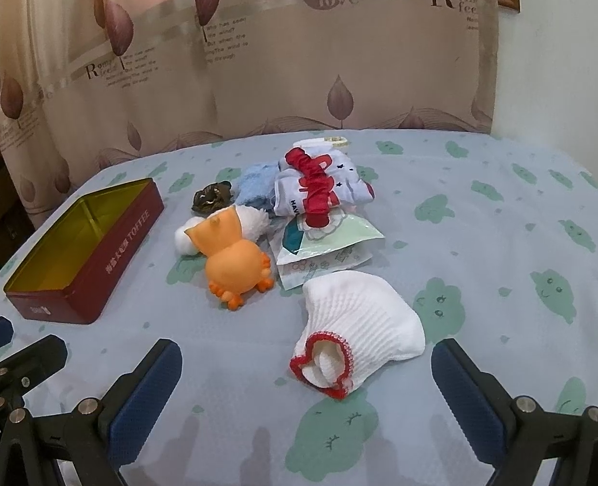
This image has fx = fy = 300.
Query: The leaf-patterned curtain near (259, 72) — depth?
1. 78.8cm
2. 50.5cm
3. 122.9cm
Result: 2
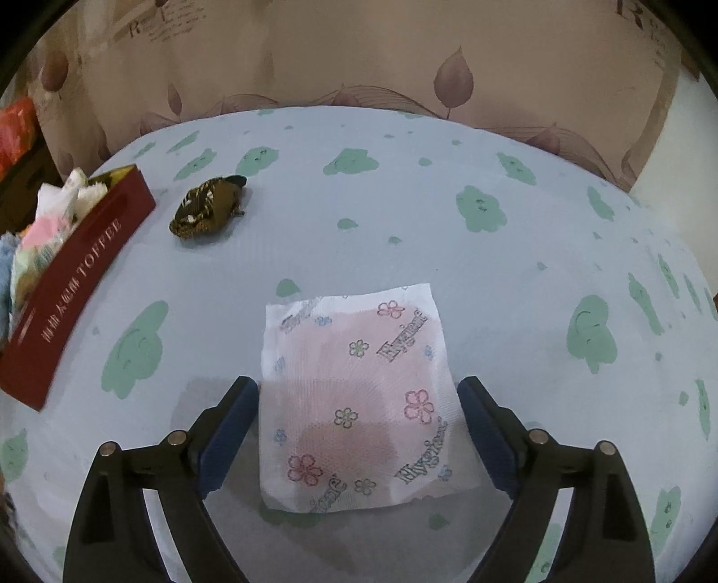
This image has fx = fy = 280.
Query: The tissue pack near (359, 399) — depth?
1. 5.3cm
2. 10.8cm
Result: 2
